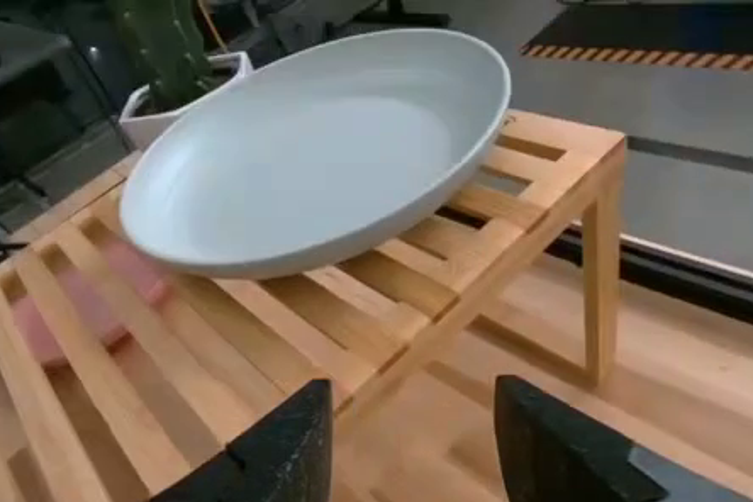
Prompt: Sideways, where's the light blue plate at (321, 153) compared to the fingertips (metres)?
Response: Left 0.031 metres

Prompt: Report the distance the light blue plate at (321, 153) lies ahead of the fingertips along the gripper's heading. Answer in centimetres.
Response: 20.5 centimetres

